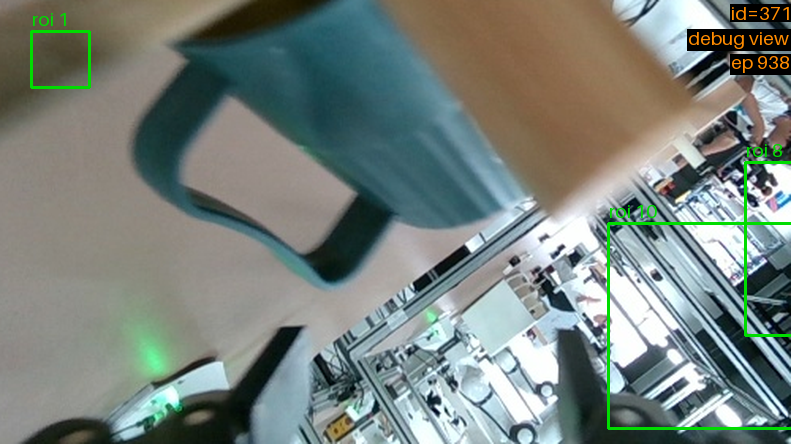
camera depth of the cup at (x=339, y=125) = 120 mm
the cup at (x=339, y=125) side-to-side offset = 15 mm left
